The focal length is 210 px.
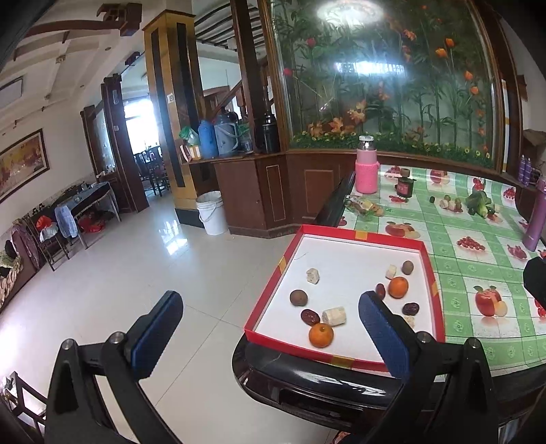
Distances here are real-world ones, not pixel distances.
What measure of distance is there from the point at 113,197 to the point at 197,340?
3.124 meters

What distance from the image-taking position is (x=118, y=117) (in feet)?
7.681

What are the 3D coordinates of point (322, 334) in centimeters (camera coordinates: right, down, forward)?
(6.0, 12.0, 22.0)

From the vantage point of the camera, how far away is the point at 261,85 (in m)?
1.456

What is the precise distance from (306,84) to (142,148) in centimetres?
393.5

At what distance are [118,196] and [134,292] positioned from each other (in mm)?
2615

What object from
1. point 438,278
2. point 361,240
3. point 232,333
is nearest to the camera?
point 438,278

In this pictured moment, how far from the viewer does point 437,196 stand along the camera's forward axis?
55.9cm

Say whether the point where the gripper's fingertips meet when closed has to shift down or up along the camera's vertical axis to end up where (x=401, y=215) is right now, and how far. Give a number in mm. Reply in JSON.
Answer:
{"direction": "up", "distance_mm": 76}

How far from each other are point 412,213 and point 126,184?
3751 mm

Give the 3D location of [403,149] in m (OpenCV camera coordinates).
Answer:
(0.945, -0.581, 1.205)

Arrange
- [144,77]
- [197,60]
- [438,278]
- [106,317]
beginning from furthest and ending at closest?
[144,77]
[197,60]
[106,317]
[438,278]

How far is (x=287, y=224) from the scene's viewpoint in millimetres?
1852

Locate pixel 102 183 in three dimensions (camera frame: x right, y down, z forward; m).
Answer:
(-2.823, -0.798, 2.623)

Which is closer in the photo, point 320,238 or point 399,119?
point 320,238

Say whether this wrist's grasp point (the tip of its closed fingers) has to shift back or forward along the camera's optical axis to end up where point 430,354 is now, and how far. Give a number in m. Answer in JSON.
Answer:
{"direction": "back", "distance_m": 0.079}

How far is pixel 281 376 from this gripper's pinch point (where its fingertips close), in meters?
0.157

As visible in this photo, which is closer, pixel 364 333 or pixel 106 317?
pixel 364 333

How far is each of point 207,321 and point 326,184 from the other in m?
1.263

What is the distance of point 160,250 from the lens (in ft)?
6.297

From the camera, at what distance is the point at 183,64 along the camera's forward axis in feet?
4.914

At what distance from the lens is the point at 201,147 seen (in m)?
1.689

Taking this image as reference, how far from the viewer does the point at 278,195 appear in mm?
1707

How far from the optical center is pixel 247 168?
1562 mm

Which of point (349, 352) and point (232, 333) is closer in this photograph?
point (349, 352)

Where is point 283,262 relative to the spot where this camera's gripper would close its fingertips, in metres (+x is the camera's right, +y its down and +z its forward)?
(0.020, 0.018, 0.212)

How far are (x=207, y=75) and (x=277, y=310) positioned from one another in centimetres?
520.1
